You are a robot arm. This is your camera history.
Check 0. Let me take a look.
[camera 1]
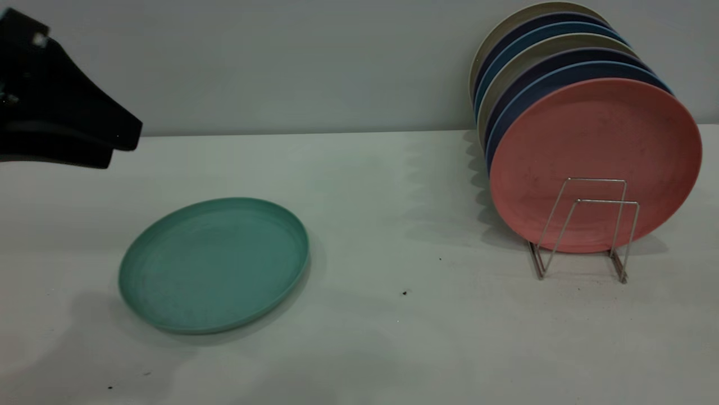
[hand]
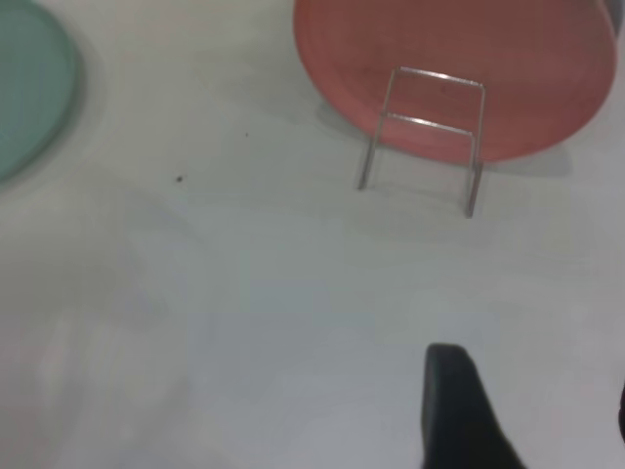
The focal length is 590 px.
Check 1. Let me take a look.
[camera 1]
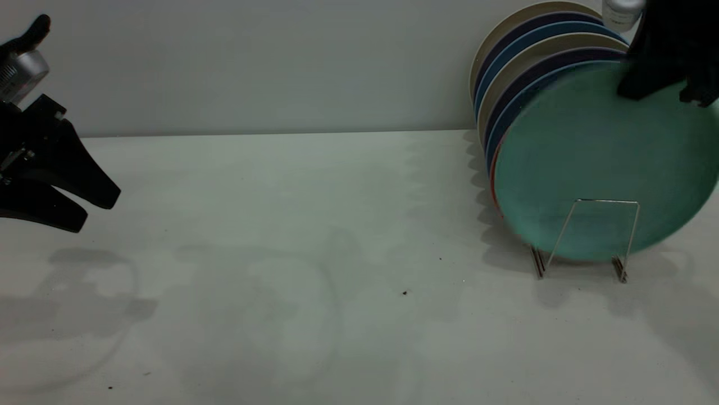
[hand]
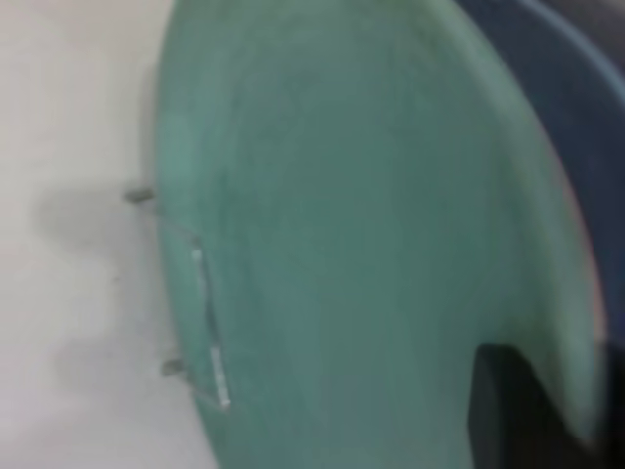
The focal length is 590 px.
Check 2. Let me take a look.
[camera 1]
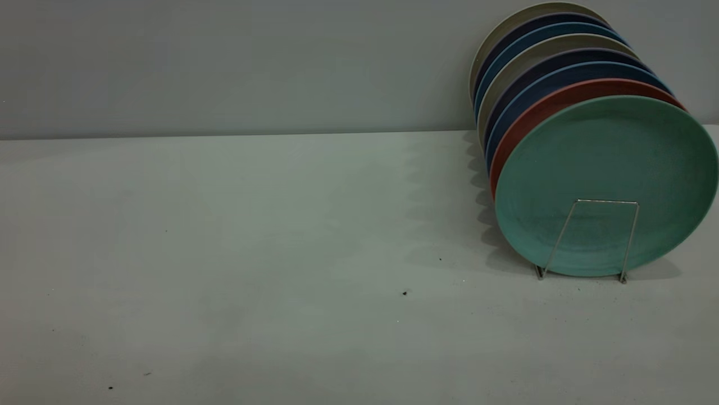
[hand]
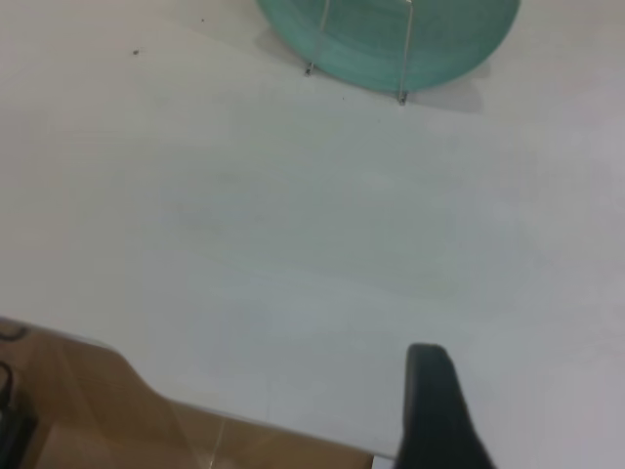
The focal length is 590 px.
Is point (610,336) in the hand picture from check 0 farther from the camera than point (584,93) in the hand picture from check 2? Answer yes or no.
no
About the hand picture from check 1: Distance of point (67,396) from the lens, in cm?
28.6
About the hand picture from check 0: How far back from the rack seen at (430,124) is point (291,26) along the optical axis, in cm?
8.3
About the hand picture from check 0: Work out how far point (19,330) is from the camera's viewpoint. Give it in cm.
45.3
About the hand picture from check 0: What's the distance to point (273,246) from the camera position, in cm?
45.7
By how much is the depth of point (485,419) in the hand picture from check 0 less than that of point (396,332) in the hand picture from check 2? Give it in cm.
32.8
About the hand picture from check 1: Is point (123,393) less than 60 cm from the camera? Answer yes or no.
yes
